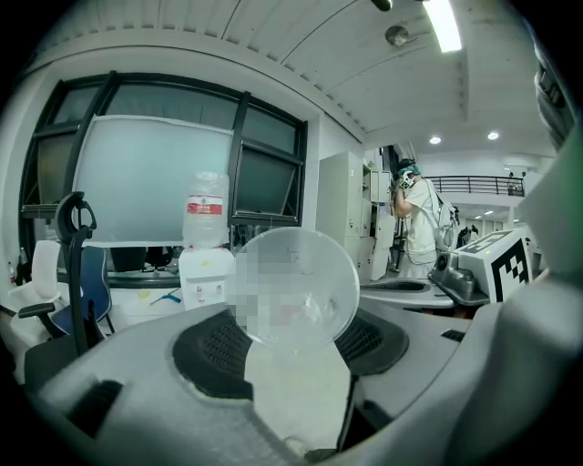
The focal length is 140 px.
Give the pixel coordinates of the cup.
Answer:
(301, 281)

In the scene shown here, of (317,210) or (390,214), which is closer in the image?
(317,210)

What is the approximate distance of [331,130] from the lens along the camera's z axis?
1.71 meters

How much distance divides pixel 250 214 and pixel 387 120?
2.71 m

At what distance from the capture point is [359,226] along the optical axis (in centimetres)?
143.2

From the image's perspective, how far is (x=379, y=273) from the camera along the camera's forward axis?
6.243ft

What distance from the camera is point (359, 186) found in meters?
1.39

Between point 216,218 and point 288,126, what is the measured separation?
1.90 meters

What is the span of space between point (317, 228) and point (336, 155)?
34.02 inches

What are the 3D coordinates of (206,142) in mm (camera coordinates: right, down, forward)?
(-865, -911, 1128)

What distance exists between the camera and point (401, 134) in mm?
1702

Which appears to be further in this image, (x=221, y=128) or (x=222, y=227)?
(x=221, y=128)

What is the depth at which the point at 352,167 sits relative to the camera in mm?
1298

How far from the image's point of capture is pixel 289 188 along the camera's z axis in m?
1.90

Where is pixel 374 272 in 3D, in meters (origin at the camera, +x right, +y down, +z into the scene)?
(1.231, 0.607, 1.806)

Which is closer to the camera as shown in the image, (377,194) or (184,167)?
(184,167)

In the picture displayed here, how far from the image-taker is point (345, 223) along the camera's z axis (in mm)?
1281

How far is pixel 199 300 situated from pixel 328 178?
1589 mm
